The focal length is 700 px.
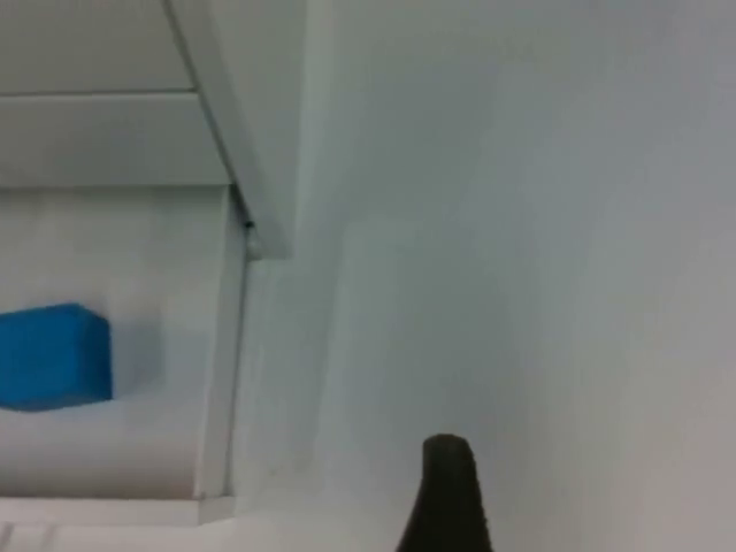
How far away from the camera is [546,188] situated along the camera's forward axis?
0.48 meters

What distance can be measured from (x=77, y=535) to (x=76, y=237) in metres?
0.20

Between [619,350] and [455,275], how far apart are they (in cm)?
11.1

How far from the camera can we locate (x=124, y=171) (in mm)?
365

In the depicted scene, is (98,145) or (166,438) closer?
(98,145)

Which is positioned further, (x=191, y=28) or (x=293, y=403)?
(x=293, y=403)

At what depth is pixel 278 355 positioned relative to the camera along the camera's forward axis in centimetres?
44.5

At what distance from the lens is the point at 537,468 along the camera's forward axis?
16.20 inches

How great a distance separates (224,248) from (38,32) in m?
0.15

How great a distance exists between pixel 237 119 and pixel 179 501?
186 millimetres

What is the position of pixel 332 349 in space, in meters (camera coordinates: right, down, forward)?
(-0.022, 0.034, 0.445)

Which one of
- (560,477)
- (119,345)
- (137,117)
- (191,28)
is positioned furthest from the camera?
(119,345)

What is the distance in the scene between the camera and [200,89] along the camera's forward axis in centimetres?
30.7

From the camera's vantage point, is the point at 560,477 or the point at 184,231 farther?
the point at 184,231

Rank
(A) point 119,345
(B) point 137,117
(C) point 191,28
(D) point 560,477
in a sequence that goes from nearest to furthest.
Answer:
(C) point 191,28, (B) point 137,117, (D) point 560,477, (A) point 119,345

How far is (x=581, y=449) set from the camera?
415 mm

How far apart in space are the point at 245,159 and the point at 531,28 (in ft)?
0.96

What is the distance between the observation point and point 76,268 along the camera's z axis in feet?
1.56

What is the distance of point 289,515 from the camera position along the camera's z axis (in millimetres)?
407

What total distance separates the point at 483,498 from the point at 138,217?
292 millimetres

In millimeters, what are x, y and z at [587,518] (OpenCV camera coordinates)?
(125, 126, 400)

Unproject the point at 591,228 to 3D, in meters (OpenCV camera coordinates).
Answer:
(0.150, -0.045, 0.470)

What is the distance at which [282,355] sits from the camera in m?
0.45
